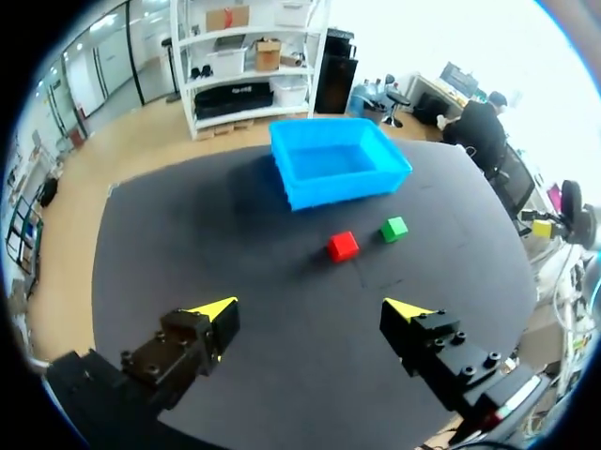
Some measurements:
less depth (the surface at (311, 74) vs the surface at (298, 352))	The surface at (298, 352)
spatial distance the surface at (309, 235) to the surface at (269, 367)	0.20 meters
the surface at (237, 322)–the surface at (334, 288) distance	0.18 meters
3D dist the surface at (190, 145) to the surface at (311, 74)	1.26 meters
